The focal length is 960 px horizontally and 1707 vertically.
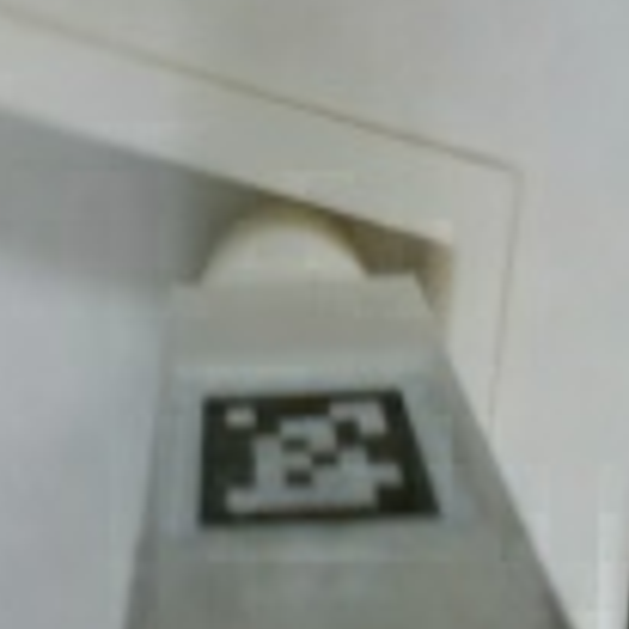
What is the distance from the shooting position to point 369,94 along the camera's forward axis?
0.412ft

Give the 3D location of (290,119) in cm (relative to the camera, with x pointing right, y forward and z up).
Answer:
(-0.3, 12.6, 1.4)

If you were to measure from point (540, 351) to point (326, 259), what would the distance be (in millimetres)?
29

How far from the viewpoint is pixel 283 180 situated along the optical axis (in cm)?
12.7

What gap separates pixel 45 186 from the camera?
15.0 cm

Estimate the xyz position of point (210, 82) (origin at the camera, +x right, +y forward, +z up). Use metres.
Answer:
(-0.013, 0.125, 0.017)

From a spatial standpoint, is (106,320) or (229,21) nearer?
(229,21)

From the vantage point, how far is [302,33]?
12.4 centimetres

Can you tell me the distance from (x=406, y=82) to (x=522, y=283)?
22mm

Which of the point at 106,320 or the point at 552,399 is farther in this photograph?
the point at 106,320

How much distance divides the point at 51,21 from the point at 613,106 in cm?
7.2

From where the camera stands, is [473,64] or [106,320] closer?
[473,64]

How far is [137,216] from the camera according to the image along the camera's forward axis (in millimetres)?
151

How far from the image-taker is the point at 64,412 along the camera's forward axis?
15.4cm

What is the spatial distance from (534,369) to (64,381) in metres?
0.073

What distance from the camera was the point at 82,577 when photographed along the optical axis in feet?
0.512

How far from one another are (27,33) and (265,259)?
0.115ft

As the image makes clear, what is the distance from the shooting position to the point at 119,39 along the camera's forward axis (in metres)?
0.124

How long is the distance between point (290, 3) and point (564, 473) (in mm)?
51

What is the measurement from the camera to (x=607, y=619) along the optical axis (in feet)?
0.437

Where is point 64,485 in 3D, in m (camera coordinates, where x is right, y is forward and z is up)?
(-0.041, 0.155, -0.016)
